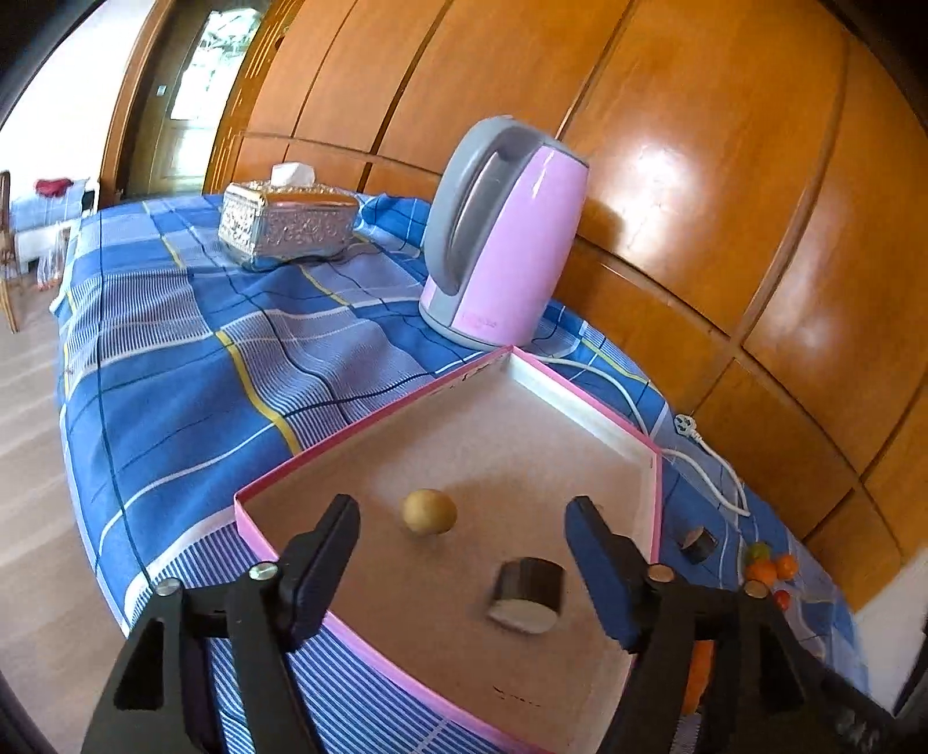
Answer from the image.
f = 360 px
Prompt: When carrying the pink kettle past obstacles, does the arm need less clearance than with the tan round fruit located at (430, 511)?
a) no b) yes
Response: a

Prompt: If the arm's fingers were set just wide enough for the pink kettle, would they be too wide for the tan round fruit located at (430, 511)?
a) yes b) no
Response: a

